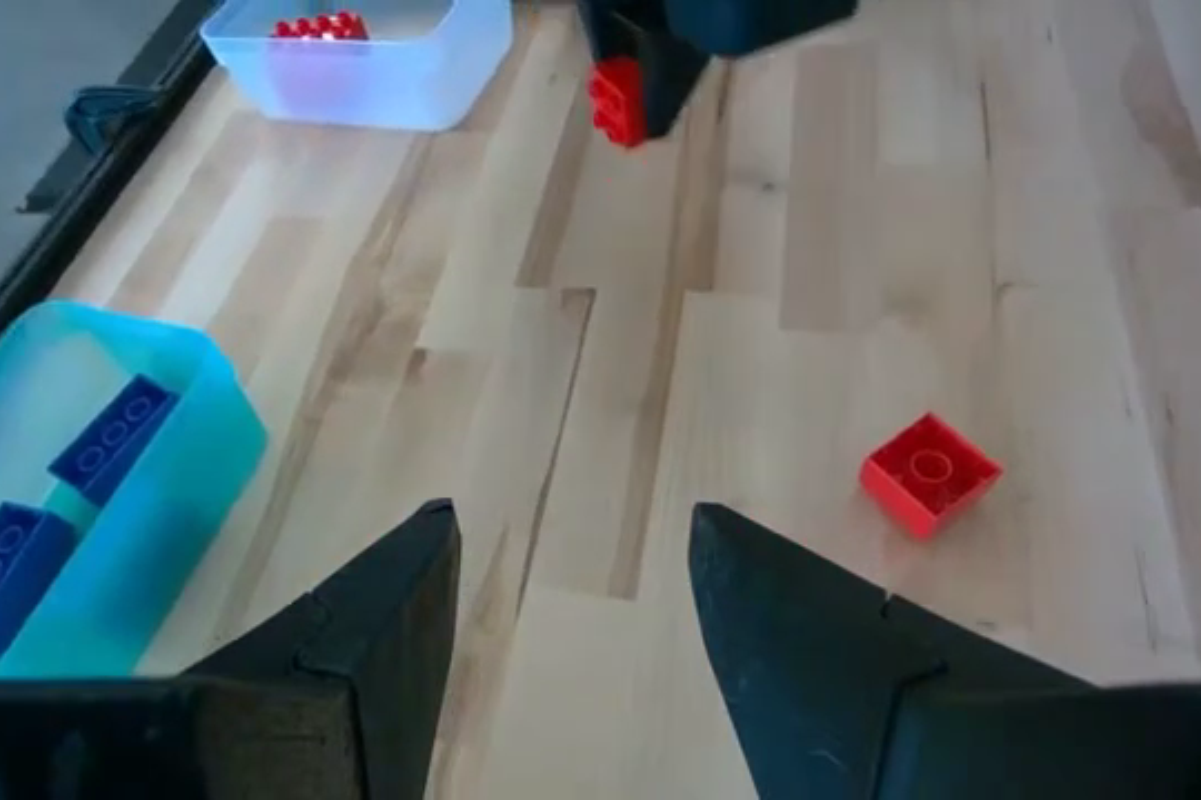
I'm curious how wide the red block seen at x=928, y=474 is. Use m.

About 0.037m, judging by the image.

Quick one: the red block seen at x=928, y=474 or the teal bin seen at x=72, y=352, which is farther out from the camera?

It would be the teal bin.

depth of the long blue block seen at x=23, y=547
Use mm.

Estimated at 321mm.

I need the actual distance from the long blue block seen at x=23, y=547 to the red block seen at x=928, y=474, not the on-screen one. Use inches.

Looks like 14.9in.

